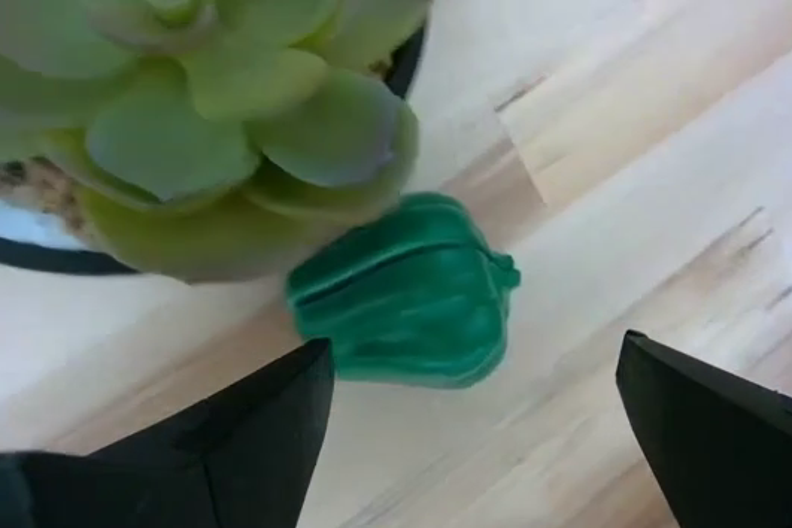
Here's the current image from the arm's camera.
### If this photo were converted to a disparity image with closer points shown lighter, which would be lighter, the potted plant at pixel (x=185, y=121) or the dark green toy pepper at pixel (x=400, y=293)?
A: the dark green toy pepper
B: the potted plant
B

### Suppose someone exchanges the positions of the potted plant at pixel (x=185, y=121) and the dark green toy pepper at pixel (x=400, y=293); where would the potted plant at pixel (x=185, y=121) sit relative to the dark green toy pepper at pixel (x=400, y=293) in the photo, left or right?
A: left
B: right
B

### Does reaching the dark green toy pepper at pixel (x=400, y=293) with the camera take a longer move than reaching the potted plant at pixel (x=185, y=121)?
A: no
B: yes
B

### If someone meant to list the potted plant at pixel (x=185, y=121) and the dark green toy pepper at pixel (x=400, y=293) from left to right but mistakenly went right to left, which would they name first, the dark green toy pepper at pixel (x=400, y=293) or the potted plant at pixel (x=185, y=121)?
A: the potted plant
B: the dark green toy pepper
B

